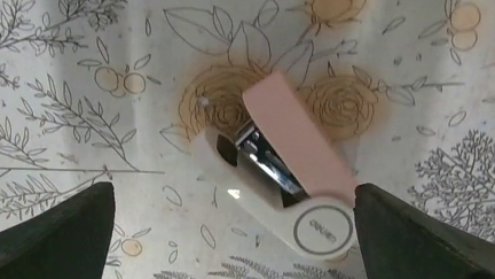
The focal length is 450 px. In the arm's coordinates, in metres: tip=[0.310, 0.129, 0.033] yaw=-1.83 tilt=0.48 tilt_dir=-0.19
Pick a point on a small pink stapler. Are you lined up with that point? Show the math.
Small pink stapler: pixel (283, 171)
Going straight down, the gripper lands at: (234, 188)
Gap right in the image ~ 0.018 m
Gap up in the image ~ 0.004 m
Image right, in the arm's axes = (cos(yaw), sin(yaw)) = (cos(-1.83), sin(-1.83)) = (-0.256, -0.967)
Image up, in the arm's axes = (-sin(yaw), cos(yaw)) = (0.967, -0.256)
Move = gap right * image right + gap up * image up = 0.018 * (-0.256, -0.967) + 0.004 * (0.967, -0.256) = (-0.001, -0.018) m
Target = tip + move = (0.310, 0.129) + (-0.001, -0.018) = (0.309, 0.111) m
Distance to move = sqrt((-0.001)**2 + (-0.018)**2) = 0.018 m
Lined up (within 0.02 m)? 0.018 < 0.02, so yes
